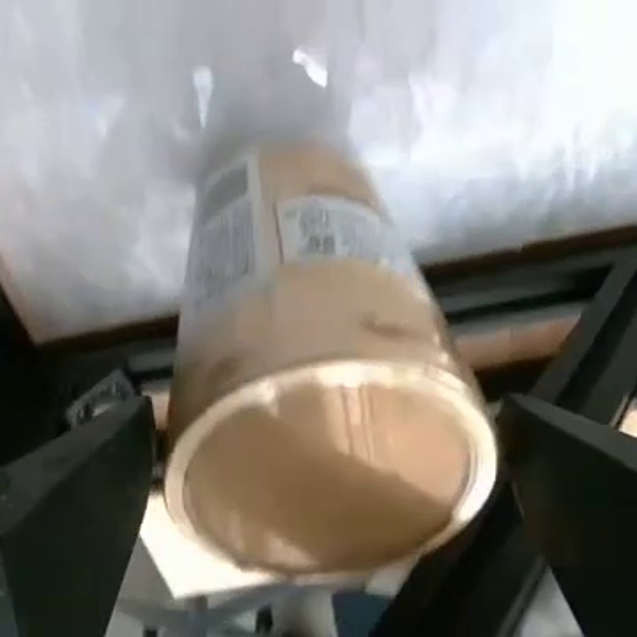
Please report the distance between the lens and the tan round jar at (314,374).
[a] 42 millimetres
[b] 88 millimetres
[b] 88 millimetres
how much sideways and how much vertical for the gripper to target the tan round jar at (314,374)
4 millimetres left, 17 millimetres up
